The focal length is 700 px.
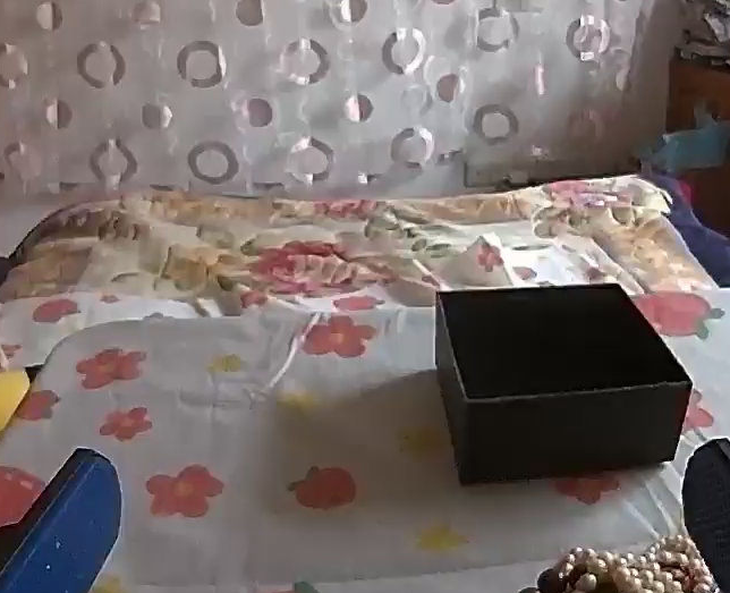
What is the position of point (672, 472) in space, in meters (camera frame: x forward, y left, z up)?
(0.363, -0.174, -0.103)

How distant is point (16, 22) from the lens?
1.898 m

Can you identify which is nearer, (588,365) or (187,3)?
(588,365)

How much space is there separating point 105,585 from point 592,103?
2.255 m

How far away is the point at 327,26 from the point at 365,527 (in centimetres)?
195.3

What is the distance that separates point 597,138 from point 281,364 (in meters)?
2.065

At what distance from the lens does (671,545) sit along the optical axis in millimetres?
311

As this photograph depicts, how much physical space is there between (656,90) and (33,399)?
2.317 meters

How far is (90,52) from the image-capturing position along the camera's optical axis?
1981 millimetres

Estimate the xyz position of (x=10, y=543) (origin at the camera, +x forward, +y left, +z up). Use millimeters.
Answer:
(81, 48, -34)

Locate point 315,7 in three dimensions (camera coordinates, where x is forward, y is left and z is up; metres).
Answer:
(2.013, 0.159, 0.884)

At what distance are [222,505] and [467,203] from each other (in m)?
1.258

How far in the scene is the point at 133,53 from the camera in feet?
6.572

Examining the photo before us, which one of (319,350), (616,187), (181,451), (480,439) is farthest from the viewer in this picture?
(616,187)

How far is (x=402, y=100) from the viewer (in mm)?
2179

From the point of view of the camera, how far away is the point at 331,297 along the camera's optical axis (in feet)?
3.818

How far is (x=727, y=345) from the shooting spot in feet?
1.571

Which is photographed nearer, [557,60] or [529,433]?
[529,433]

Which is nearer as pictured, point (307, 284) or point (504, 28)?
point (307, 284)

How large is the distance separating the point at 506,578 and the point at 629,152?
227.1cm

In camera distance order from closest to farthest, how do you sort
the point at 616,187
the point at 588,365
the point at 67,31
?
the point at 588,365, the point at 616,187, the point at 67,31

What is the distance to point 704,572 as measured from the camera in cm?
27.4

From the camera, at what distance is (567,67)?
7.073 ft
